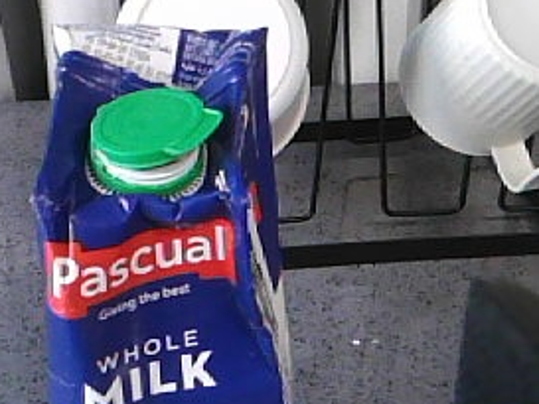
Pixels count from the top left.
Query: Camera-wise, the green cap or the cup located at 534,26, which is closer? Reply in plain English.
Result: The nearer one is the green cap.
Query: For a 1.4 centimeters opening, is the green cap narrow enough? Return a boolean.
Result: False
